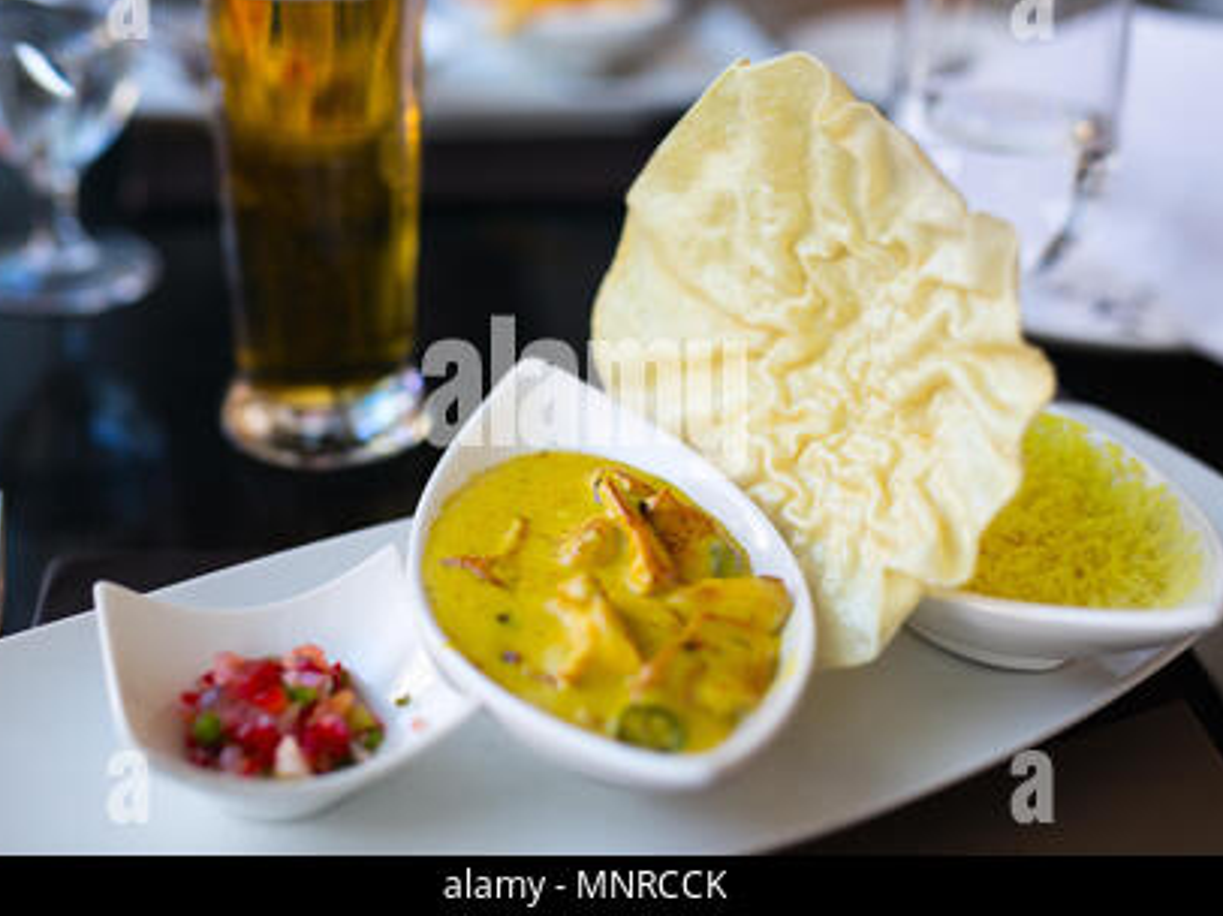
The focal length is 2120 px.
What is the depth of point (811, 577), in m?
0.621
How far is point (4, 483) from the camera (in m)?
0.749
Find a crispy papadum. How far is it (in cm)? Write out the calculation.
Location: (826, 338)
Edges: (718, 79), (941, 586)
Span in the image = sqrt((941 - 718)**2 + (586 - 79)**2) = 554 px
Physical span ~ 16.3 cm
Depth = focal length * physical span / span in the image = 2120 * 16.3 / 554 = 62.4 cm
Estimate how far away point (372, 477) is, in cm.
76.6
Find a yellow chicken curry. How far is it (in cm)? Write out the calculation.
Location: (603, 601)
Edges: (441, 513), (769, 682)
Span in the image = sqrt((769 - 441)**2 + (682 - 513)**2) = 369 px
Physical span ~ 10.4 cm
Depth = focal length * physical span / span in the image = 2120 * 10.4 / 369 = 59.8 cm
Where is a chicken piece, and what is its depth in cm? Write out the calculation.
Location: (712, 667)
Edges: (634, 685), (775, 655)
Span in the image = sqrt((775 - 634)**2 + (685 - 655)**2) = 144 px
Physical span ~ 3.9 cm
Depth = focal length * physical span / span in the image = 2120 * 3.9 / 144 = 57.4 cm
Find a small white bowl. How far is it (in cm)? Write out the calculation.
Location: (649, 450)
Edges: (501, 381), (727, 772)
Span in the image = sqrt((727 - 501)**2 + (772 - 381)**2) = 452 px
Physical span ~ 14.1 cm
Depth = focal length * physical span / span in the image = 2120 * 14.1 / 452 = 66.1 cm
